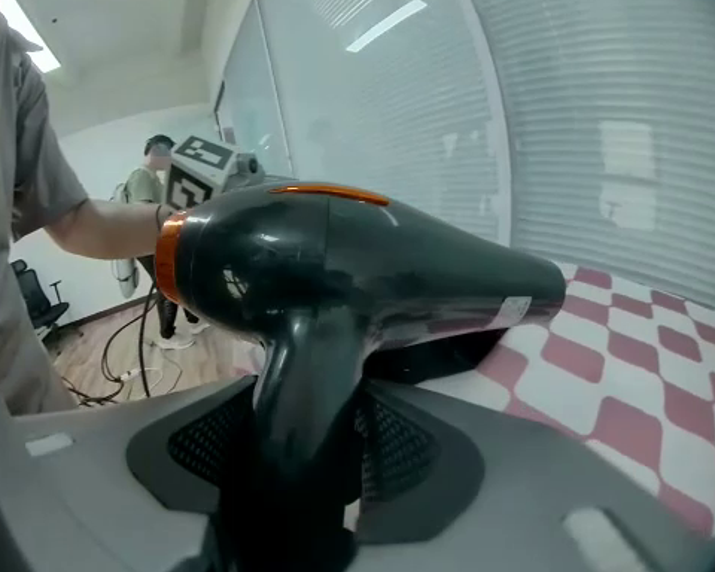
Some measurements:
Q: camera to pixel (496, 374) longer than camera to the dryer near (343, 259)?
A: yes
Q: camera to pixel (441, 289) longer than camera to pixel (487, 143)?
A: no
Q: camera to pixel (391, 133) longer than camera to pixel (118, 139)?
A: no
Q: camera to pixel (106, 172) longer than camera to pixel (185, 151)?
A: yes
